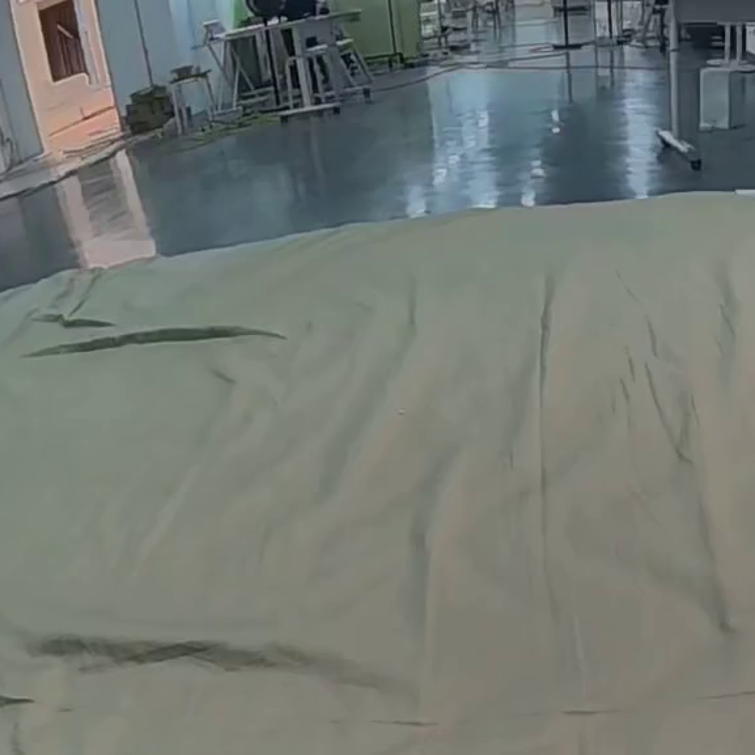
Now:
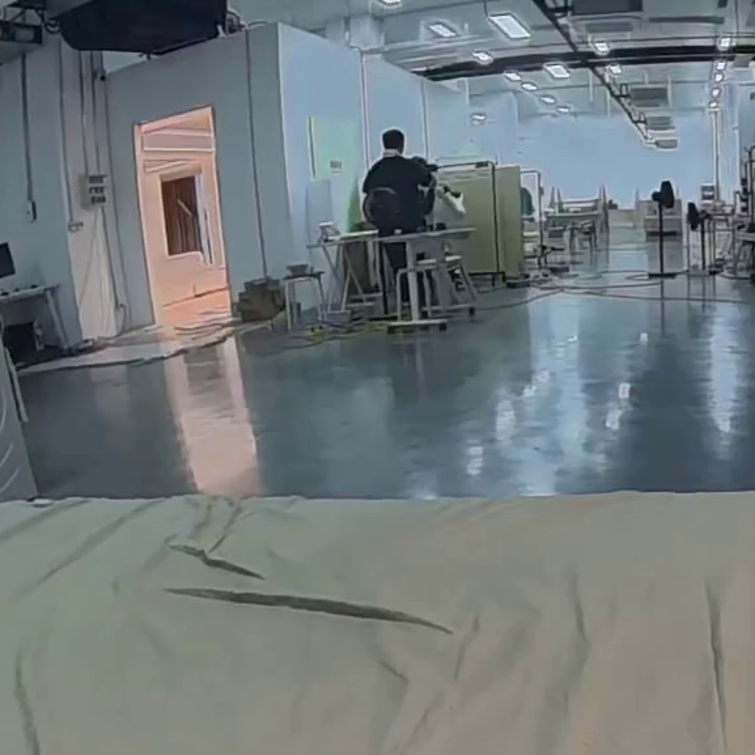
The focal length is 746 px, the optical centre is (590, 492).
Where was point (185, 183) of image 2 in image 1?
[63, 7]
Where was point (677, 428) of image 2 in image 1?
[574, 186]
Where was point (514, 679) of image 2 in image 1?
[339, 368]
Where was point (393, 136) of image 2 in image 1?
out of view
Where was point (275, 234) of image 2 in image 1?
[158, 41]
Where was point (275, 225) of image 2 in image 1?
[157, 31]
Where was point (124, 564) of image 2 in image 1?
out of view
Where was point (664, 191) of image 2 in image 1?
out of view
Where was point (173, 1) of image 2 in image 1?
out of view
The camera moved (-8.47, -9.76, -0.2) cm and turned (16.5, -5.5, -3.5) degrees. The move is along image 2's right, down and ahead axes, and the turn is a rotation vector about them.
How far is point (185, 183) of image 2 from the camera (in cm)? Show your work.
Same point in image 1: (63, 7)
Lens distortion: too large to triangulate
Estimated depth ≈ 662.7 cm
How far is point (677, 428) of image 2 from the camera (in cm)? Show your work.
Same point in image 1: (574, 186)
Lens distortion: too large to triangulate
Estimated depth ≈ 299.6 cm
